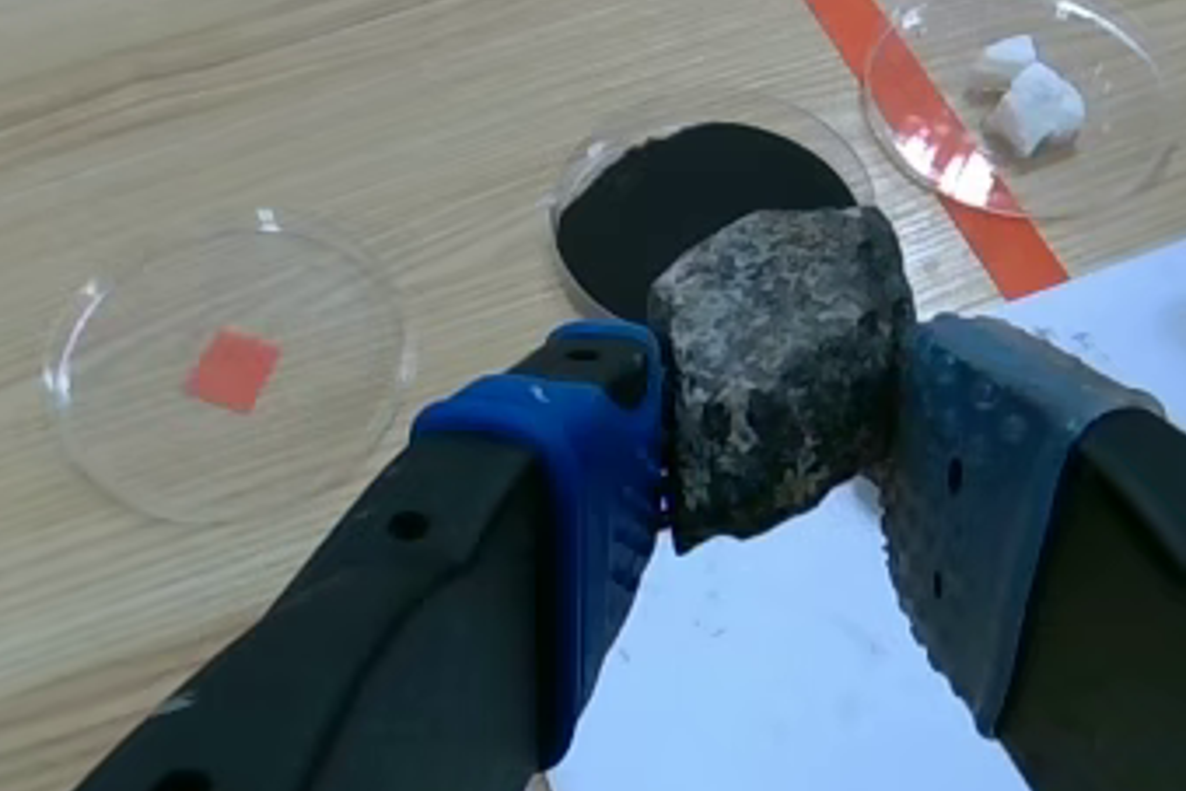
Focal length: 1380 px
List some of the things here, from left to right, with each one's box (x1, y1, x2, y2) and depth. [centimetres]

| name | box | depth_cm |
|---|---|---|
| clear petri dish | [42, 210, 413, 522] | 35.8 |
| clear petri dish | [549, 91, 875, 318] | 38.9 |
| black powder | [556, 122, 854, 322] | 38.6 |
| white rock | [973, 35, 1039, 84] | 40.1 |
| white rock | [987, 63, 1085, 158] | 39.1 |

